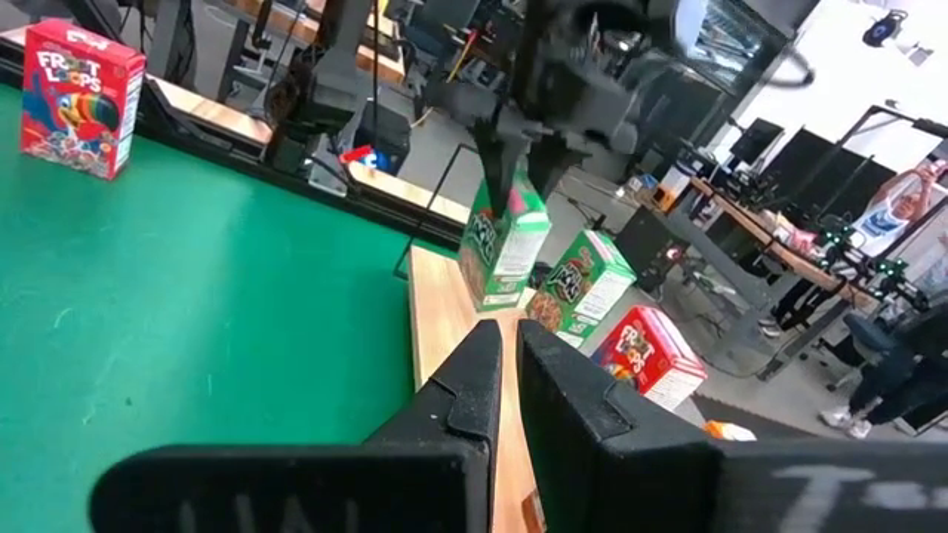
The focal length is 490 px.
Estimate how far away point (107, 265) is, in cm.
38.9
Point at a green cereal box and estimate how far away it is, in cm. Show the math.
Pixel: (587, 282)
Opposite edges: (555, 266), (609, 309)
Size in the image = √((609 - 555)² + (309 - 266)²) = 69 px
True size ≈ 7.6 cm
Depth = focal length × true size / size in the image = 490 × 7.6 / 69 = 54.0 cm
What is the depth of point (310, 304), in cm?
47.1
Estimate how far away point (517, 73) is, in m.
0.379
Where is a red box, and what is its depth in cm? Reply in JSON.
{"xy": [83, 71], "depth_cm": 41.2}
